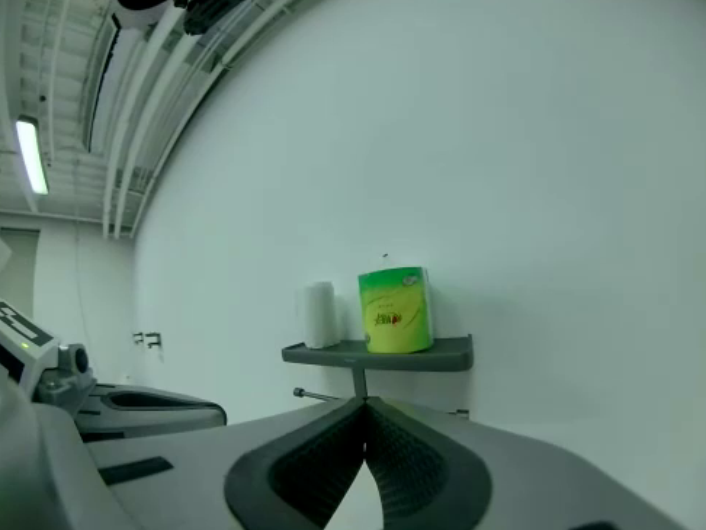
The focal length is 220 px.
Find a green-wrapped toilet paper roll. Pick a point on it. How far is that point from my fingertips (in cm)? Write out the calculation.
Where the fingertips would meet: at (354, 387), depth ≈ 10.7 cm
Green-wrapped toilet paper roll: at (394, 295), depth ≈ 25.4 cm
Ahead = object depth - fingertip depth = 25.4 - 10.7 = 14.7 cm
Right of the fingertips ≈ 3.8 cm
Down from the fingertips ≈ -4.0 cm
Distance = √(ahead² + right² + down²) = √(14.7² + 3.8² + (-4.0)²) = 15.7 cm
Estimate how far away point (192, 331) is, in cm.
81.0
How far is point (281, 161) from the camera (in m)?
0.504
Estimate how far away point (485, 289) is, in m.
0.278
